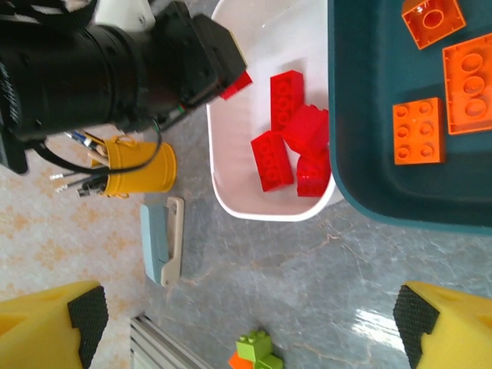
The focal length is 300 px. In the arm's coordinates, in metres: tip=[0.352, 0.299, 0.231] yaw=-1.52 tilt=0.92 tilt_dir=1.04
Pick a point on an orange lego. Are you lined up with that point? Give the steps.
Orange lego: pixel (417, 134)
Where the gripper would land, going straight down: (446, 227)
Error right in the image ≈ -0.013 m
Error up in the image ≈ 0.072 m
Image right, in the arm's axes = (cos(yaw), sin(yaw)) = (cos(-1.52), sin(-1.52)) = (0.051, -0.999)
Image up, in the arm's axes = (-sin(yaw), cos(yaw)) = (0.999, 0.051)
Move = error right * image right + error up * image up = -0.013 * (0.051, -0.999) + 0.072 * (0.999, 0.051) = (0.071, 0.017) m
Goal = tip + move = (0.352, 0.299) + (0.071, 0.017) = (0.423, 0.316) m
Distance to move = sqrt(0.071^2 + 0.017^2) = 0.073 m
Lined up (within 0.02 m)? 0.073 >= 0.02, so no
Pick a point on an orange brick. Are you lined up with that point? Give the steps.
Orange brick: pixel (467, 61)
Where the gripper would land, going straight down: (446, 227)
Error right in the image ≈ 0.017 m
Error up in the image ≈ 0.120 m
Image right, in the arm's axes = (cos(yaw), sin(yaw)) = (cos(-1.52), sin(-1.52)) = (0.051, -0.999)
Image up, in the arm's axes = (-sin(yaw), cos(yaw)) = (0.999, 0.051)
Move = error right * image right + error up * image up = 0.017 * (0.051, -0.999) + 0.120 * (0.999, 0.051) = (0.121, -0.011) m
Goal = tip + move = (0.352, 0.299) + (0.121, -0.011) = (0.473, 0.288) m
Distance to move = sqrt(0.121^2 + (-0.011)^2) = 0.121 m
Lined up (within 0.02 m)? 0.121 >= 0.02, so no
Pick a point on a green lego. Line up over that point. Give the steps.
Green lego: pixel (255, 346)
Where the gripper would land, going straight down: (446, 227)
Error right in the image ≈ -0.190 m
Error up in the image ≈ -0.162 m
Image right, in the arm's axes = (cos(yaw), sin(yaw)) = (cos(-1.52), sin(-1.52)) = (0.051, -0.999)
Image up, in the arm's axes = (-sin(yaw), cos(yaw)) = (0.999, 0.051)
Move = error right * image right + error up * image up = -0.190 * (0.051, -0.999) + (-0.162) * (0.999, 0.051) = (-0.172, 0.182) m
Goal = tip + move = (0.352, 0.299) + (-0.172, 0.182) = (0.180, 0.481) m
Distance to move = sqrt((-0.172)^2 + 0.182^2) = 0.250 m
Lined up before moving (within 0.02 m)? 0.250 >= 0.02, so no
